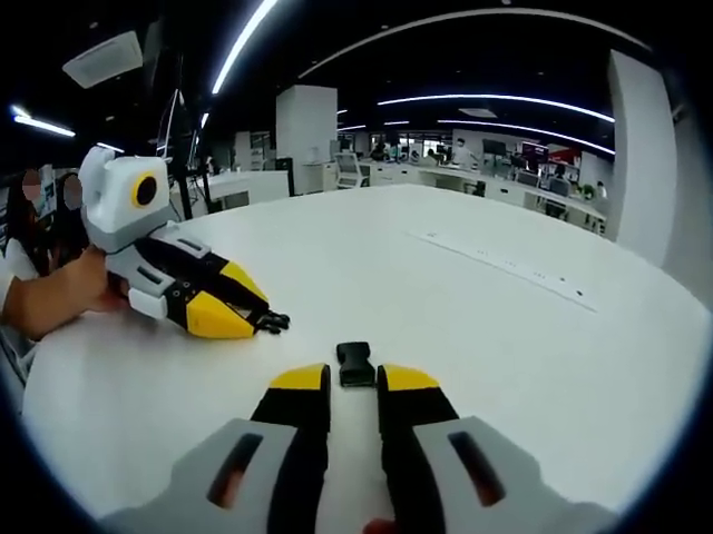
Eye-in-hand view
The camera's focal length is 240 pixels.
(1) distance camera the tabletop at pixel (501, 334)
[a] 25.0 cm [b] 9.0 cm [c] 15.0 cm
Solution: [c] 15.0 cm
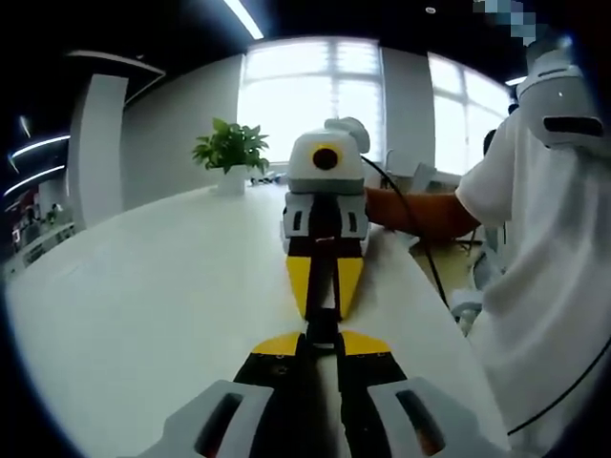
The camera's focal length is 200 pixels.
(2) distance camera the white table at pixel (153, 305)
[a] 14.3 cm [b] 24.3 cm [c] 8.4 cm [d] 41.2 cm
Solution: [a] 14.3 cm
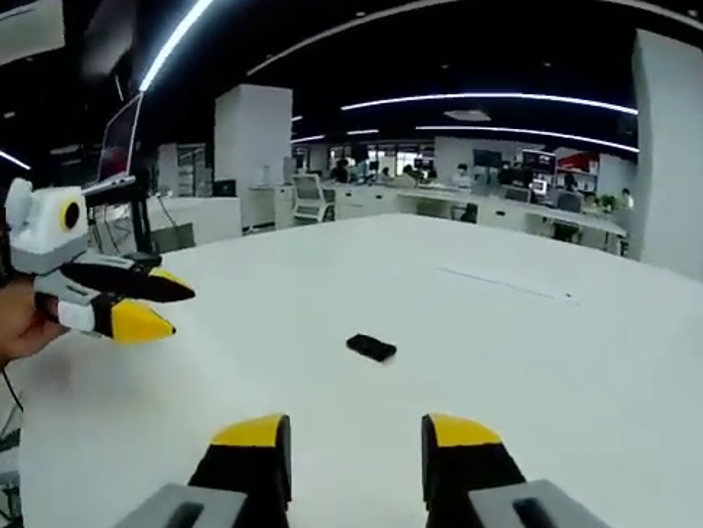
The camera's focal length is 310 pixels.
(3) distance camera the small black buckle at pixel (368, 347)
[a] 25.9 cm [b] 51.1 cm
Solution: [a] 25.9 cm
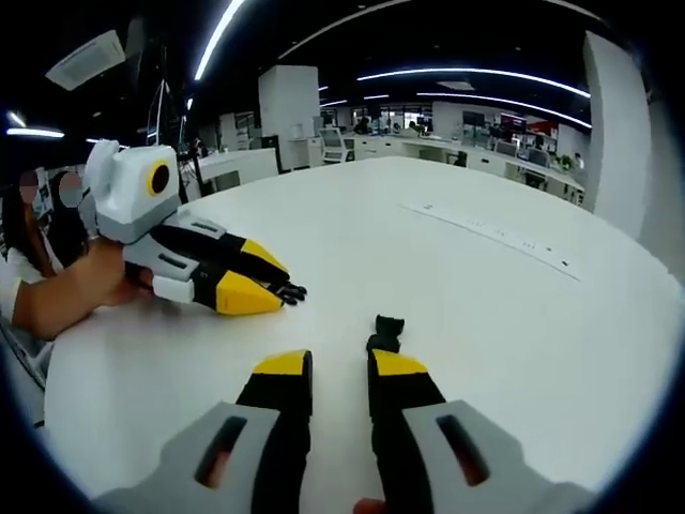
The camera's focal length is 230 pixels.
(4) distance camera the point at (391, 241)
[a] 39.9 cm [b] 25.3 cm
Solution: [b] 25.3 cm
